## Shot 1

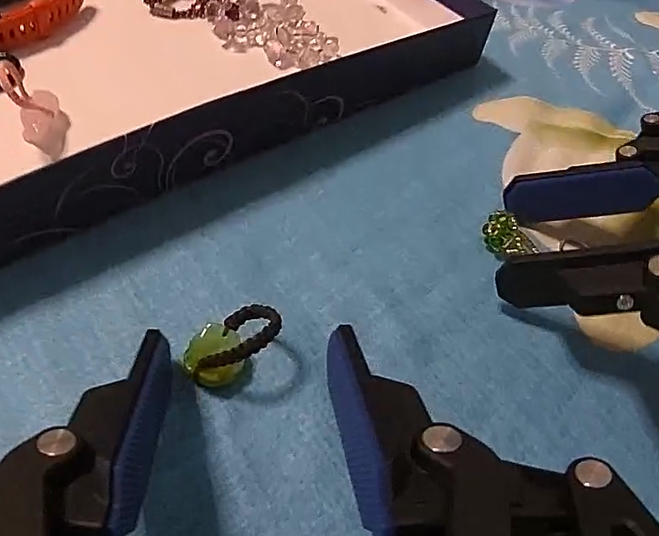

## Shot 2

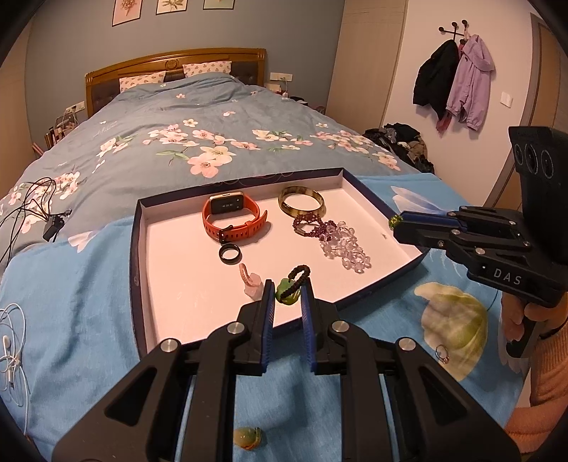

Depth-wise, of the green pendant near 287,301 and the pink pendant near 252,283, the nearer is the green pendant.
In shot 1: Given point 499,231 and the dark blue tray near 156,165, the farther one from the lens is point 499,231.
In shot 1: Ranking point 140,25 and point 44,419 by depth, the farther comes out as point 140,25.
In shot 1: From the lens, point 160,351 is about eleven centimetres away.
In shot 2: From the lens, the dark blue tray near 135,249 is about seventeen centimetres away.
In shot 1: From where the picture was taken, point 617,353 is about sixteen centimetres away.
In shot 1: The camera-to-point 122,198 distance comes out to fifteen centimetres.
